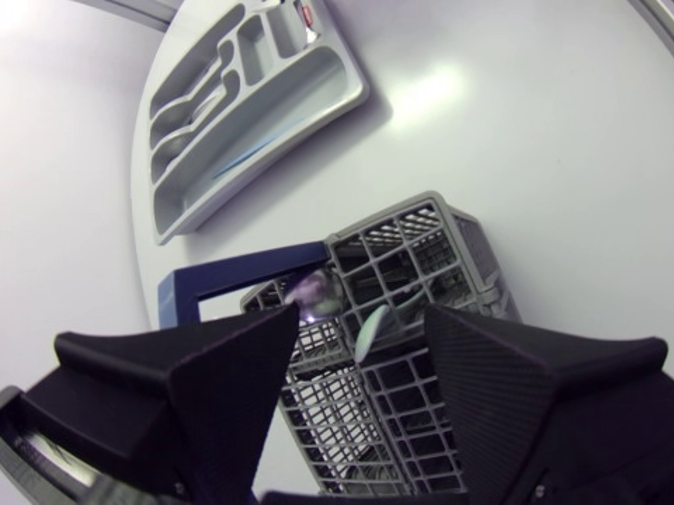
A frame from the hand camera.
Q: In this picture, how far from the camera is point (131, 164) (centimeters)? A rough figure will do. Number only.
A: 63
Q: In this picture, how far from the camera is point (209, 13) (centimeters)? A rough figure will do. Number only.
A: 47
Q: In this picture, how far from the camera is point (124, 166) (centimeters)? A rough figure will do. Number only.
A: 65
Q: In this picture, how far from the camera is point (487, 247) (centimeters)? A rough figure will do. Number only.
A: 21
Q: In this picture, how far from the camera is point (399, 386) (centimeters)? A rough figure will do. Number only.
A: 15
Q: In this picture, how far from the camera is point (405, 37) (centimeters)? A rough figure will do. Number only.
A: 25
